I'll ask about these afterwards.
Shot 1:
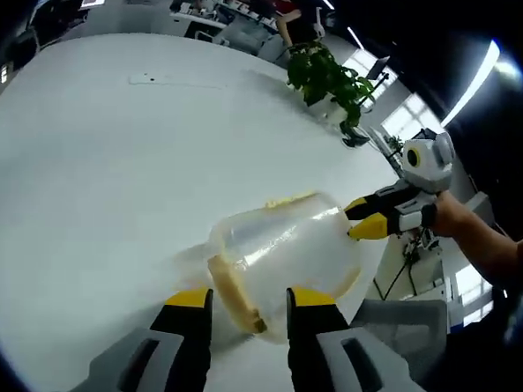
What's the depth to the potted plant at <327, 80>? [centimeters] around 52 centimeters
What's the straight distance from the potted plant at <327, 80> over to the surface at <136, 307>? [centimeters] around 71 centimeters
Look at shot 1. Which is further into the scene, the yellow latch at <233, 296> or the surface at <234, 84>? the surface at <234, 84>
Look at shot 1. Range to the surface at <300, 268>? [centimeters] around 15 centimeters
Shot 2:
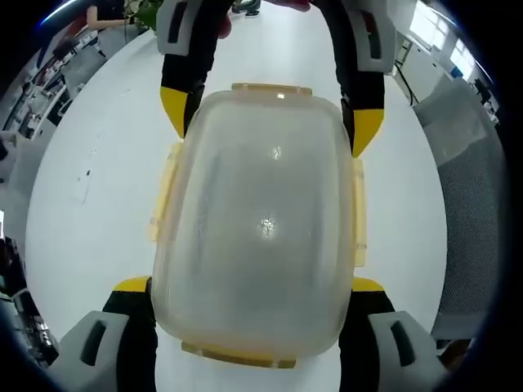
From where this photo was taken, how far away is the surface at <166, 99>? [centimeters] around 9 centimeters
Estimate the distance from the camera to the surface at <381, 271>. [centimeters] around 13 centimeters
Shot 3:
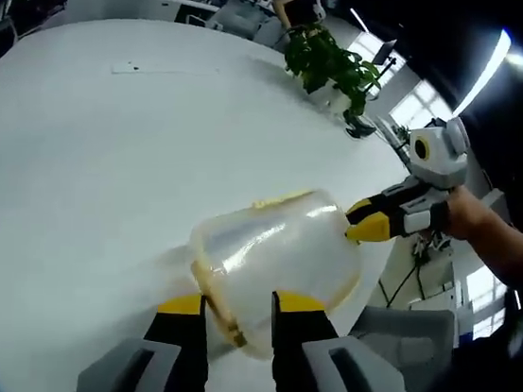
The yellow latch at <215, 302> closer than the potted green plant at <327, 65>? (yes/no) yes
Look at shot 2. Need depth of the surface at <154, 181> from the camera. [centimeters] around 17 centimeters
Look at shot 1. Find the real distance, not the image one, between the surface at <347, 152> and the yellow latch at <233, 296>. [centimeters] around 68 centimeters
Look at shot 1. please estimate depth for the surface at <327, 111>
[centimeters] around 63 centimeters
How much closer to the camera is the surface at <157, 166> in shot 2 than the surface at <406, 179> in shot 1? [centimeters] 5 centimeters
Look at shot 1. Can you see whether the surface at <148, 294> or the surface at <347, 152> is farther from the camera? the surface at <347, 152>
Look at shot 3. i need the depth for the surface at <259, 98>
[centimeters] around 44 centimeters
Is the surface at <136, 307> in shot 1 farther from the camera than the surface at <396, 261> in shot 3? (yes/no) no
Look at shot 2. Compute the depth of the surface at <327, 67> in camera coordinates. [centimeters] around 23 centimeters
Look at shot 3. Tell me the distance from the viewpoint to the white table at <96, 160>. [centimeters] around 17 centimeters
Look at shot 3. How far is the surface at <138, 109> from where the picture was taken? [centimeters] around 23 centimeters
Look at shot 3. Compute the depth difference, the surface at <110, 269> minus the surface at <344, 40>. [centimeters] around -358 centimeters
